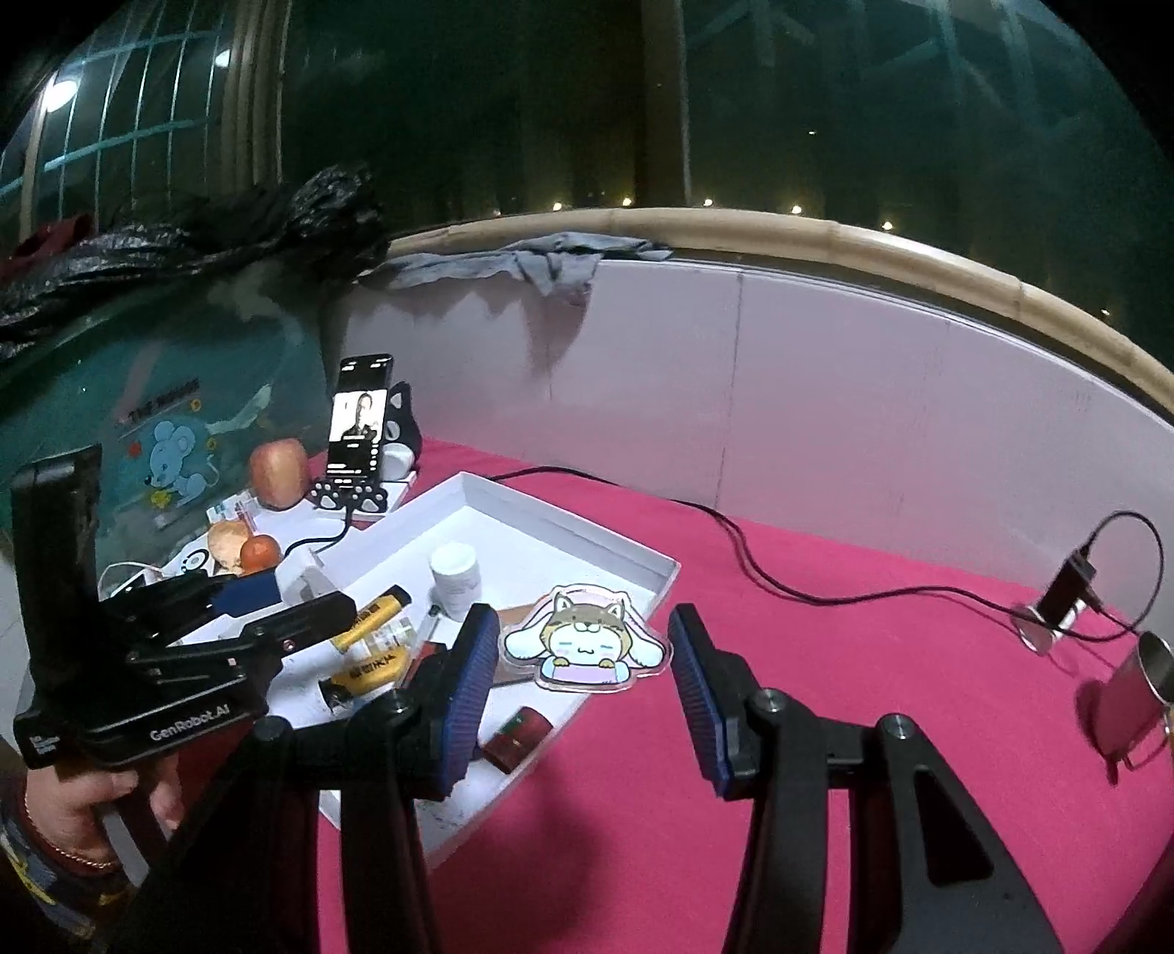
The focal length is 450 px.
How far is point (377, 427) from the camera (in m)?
0.451
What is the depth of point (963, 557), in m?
0.351
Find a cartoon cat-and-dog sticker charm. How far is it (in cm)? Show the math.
Pixel: (585, 641)
Edge pixels: (541, 598), (619, 691)
Apparent size = sqrt((619 - 541)^2 + (691 - 598)^2) = 121 px
True size: about 3.1 cm
Distance = focal length * true size / apparent size = 450 * 3.1 / 121 = 11.5 cm
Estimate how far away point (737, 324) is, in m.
0.365
